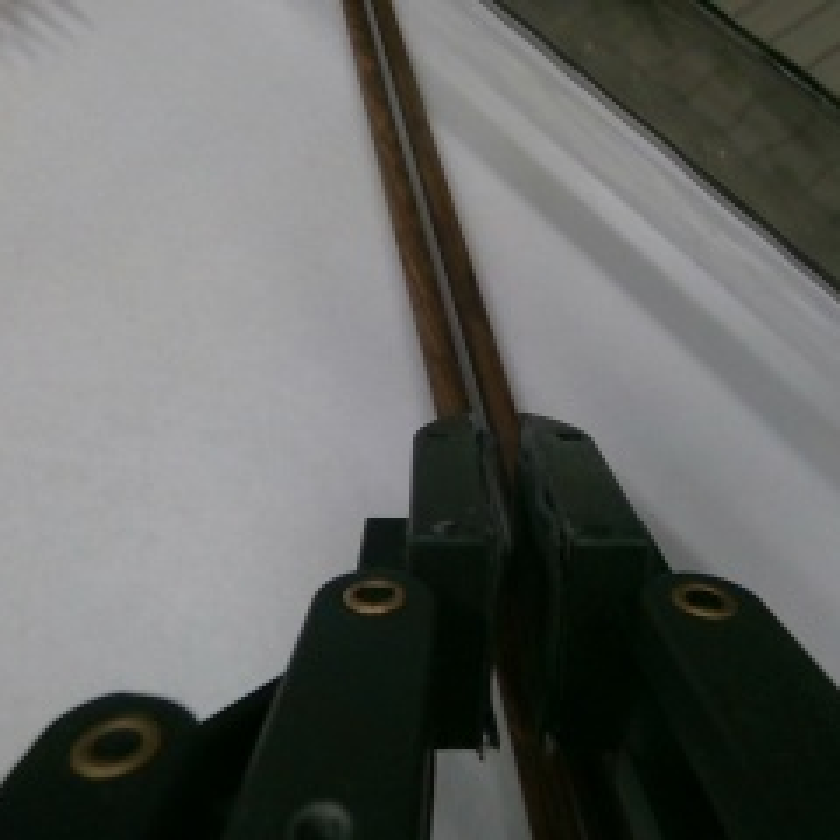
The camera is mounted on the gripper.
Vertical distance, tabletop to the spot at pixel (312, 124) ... 0.000 m.
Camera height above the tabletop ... 0.119 m.
